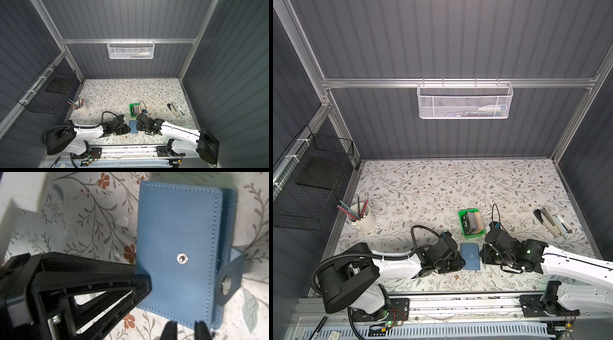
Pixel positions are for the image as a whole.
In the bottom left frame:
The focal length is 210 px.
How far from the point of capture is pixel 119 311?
17.3 centimetres

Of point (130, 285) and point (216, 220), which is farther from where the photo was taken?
point (130, 285)

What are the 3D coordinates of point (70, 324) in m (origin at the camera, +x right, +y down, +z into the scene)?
(-0.039, 0.041, 0.163)

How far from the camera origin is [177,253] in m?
0.156

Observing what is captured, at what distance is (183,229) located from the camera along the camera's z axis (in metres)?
0.148

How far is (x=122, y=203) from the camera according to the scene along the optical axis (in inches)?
8.01

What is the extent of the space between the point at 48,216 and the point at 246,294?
24.1cm

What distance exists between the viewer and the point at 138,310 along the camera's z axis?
0.218 metres

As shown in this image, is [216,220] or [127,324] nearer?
[216,220]

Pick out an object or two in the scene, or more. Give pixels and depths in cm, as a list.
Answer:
- stud (182, 258): 15.4 cm

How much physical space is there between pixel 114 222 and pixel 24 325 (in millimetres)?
106

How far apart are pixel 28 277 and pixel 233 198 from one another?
0.145m

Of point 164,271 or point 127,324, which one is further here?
point 127,324

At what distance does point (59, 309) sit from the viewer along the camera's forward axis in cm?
15.2

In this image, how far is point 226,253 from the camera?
140 millimetres

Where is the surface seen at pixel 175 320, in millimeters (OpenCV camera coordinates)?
(34, 47, 171)

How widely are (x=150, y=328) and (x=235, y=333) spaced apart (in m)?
0.082

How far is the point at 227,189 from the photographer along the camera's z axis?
130 millimetres
